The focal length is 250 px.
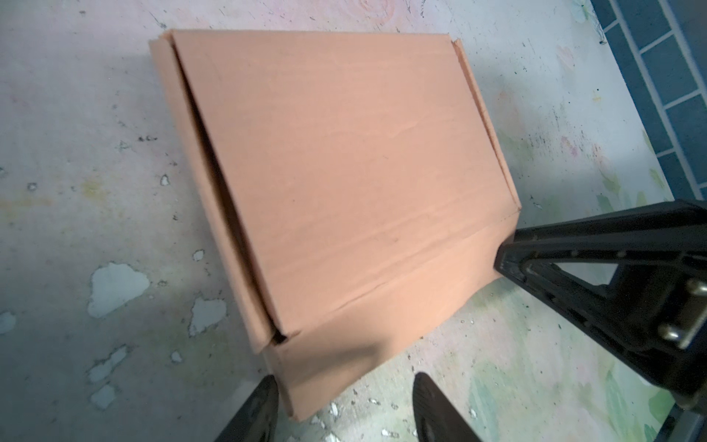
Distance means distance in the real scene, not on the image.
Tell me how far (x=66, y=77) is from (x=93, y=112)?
17 mm

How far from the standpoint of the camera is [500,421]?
163 millimetres

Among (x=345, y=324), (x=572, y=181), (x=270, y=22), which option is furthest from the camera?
(x=572, y=181)

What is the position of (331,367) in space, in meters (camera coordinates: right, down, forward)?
(-0.005, 0.045, 0.095)

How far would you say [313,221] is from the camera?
93 millimetres

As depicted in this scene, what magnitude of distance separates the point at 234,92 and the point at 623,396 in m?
0.36

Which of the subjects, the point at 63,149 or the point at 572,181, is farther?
the point at 572,181

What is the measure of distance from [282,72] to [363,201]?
5.9 cm

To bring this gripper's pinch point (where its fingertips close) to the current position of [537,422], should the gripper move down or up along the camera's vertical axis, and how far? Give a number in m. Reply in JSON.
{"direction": "down", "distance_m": 0.068}

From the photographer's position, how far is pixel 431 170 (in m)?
0.12

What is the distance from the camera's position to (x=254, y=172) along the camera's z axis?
88 millimetres

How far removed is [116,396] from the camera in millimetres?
95

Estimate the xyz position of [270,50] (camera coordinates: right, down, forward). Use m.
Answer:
(-0.030, -0.072, 0.101)

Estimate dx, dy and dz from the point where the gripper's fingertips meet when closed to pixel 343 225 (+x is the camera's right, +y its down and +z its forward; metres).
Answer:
(0.000, -0.056, 0.004)

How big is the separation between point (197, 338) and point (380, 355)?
8.1cm

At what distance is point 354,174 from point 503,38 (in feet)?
0.93

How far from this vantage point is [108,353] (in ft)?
0.32

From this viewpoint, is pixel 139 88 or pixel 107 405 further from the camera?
pixel 139 88

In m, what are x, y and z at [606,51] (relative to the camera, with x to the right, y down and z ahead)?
(0.385, -0.262, 0.367)

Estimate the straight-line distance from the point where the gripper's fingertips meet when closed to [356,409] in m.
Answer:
0.05

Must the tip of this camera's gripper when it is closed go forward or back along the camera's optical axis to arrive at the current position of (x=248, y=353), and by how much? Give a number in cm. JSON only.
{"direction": "forward", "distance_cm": 2.1}

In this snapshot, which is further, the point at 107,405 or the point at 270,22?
the point at 270,22

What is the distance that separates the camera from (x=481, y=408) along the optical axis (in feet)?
0.52

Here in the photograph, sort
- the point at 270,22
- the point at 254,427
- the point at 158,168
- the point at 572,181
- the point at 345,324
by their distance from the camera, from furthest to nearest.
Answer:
the point at 572,181 > the point at 270,22 > the point at 158,168 > the point at 345,324 > the point at 254,427

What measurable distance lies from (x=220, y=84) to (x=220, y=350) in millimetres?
101

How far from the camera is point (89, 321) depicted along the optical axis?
0.10m

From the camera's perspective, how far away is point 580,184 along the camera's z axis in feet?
0.86
